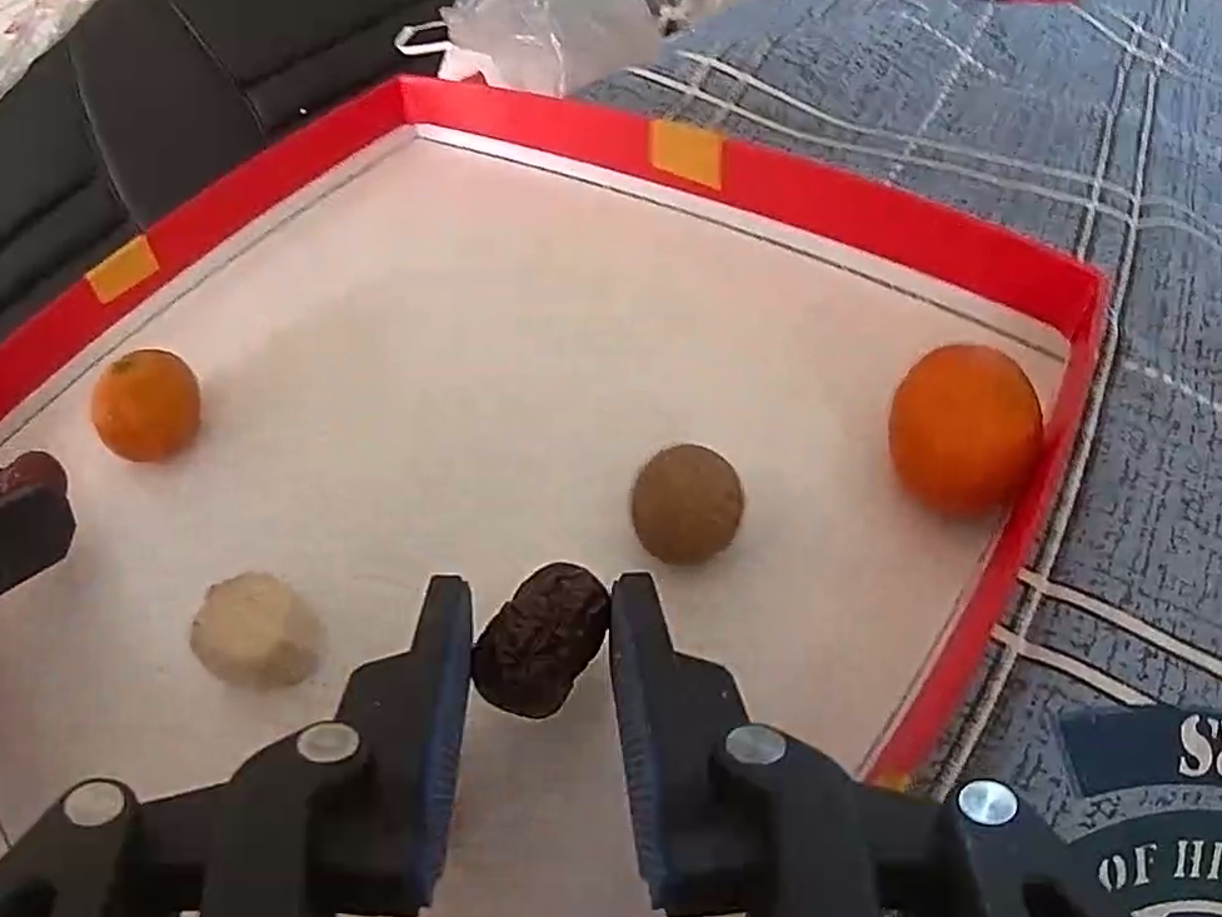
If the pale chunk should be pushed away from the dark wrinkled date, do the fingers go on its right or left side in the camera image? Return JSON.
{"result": "right"}
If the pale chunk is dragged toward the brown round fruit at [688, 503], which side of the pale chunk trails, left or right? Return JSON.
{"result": "left"}
